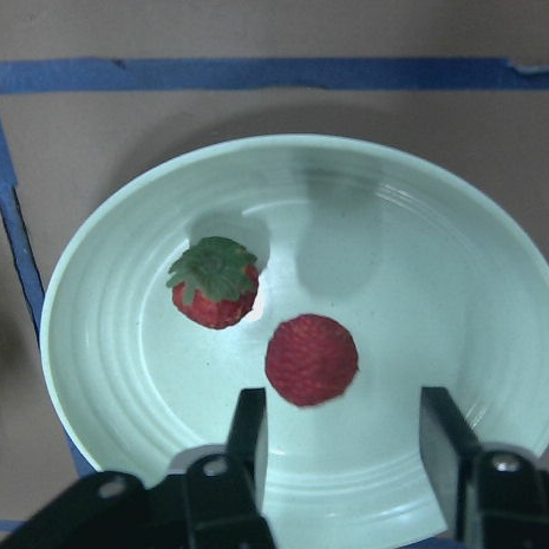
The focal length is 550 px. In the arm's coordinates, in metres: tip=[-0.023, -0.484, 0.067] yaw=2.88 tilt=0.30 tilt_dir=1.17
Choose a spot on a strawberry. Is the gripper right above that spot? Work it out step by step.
Strawberry: pixel (311, 359)
Going straight down, the gripper lands at: (345, 339)
Gap right in the picture ≈ -0.012 m
Gap up in the picture ≈ -0.003 m
Picture right, in the arm's axes = (cos(yaw), sin(yaw)) = (cos(2.88), sin(2.88)) = (-0.966, 0.259)
Picture up, in the arm's axes = (-sin(yaw), cos(yaw)) = (-0.259, -0.966)
Move = gap right * picture right + gap up * picture up = -0.012 * (-0.966, 0.259) + (-0.003) * (-0.259, -0.966) = (0.012, 0.000) m
Target = tip + move = (-0.023, -0.484) + (0.012, 0.000) = (-0.011, -0.484) m
Length of the move = sqrt(0.012^2 + 0.000^2) = 0.012 m
Lined up (within 0.02 m)? 0.012 < 0.02, so yes
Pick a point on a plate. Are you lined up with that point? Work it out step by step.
Plate: pixel (371, 239)
Going straight down, the gripper lands at: (345, 339)
Gap right in the picture ≈ 0.009 m
Gap up in the picture ≈ 0.029 m
Picture right, in the arm's axes = (cos(yaw), sin(yaw)) = (cos(2.88), sin(2.88)) = (-0.966, 0.259)
Picture up, in the arm's axes = (-sin(yaw), cos(yaw)) = (-0.259, -0.966)
Move = gap right * picture right + gap up * picture up = 0.009 * (-0.966, 0.259) + 0.029 * (-0.259, -0.966) = (-0.016, -0.026) m
Target = tip + move = (-0.023, -0.484) + (-0.016, -0.026) = (-0.039, -0.510) m
Length of the move = sqrt((-0.016)^2 + (-0.026)^2) = 0.031 m
Lined up (within 0.02 m)? 0.031 >= 0.02, so no
